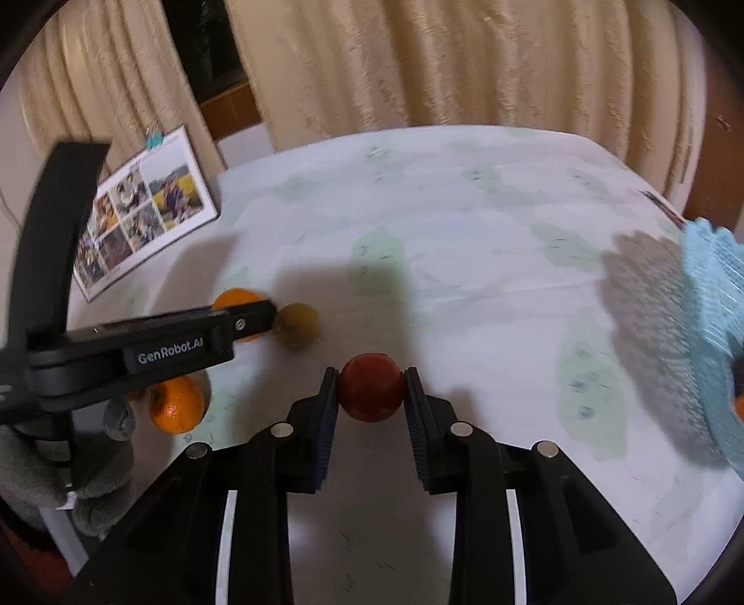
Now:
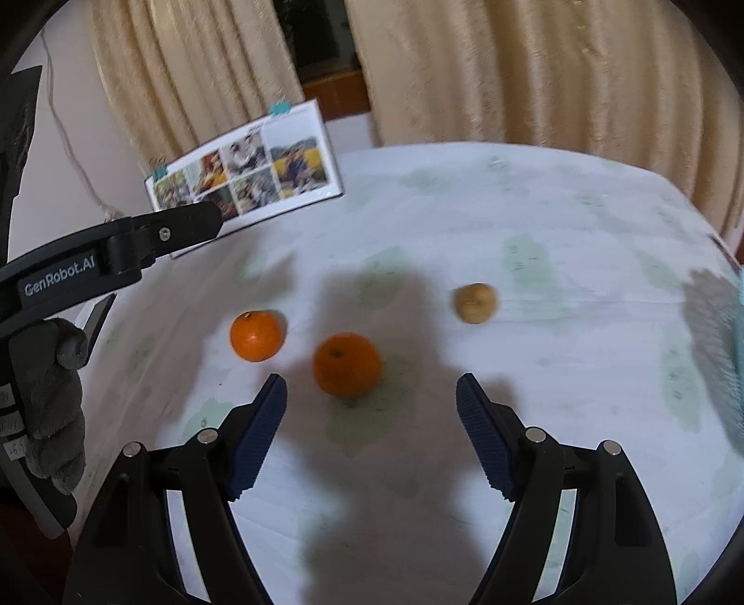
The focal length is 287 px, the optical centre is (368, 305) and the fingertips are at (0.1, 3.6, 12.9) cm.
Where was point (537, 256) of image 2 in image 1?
[391, 254]
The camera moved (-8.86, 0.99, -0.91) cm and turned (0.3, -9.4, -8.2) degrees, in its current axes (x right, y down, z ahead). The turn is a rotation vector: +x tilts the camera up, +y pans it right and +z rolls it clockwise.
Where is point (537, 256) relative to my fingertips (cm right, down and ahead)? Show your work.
Match in image 1: (391, 254)
Lens distortion: too large to triangulate
Estimated depth ~ 21.3 cm
Right of the camera ~ 14.6 cm
Down from the camera ~ -4.2 cm
Offset = (right, down, depth) - fingertips = (14.6, -4.2, 21.3) - (0.1, 3.6, 12.9) = (14.5, -7.8, 8.4) cm
Would the fingertips close on that exact spot? no
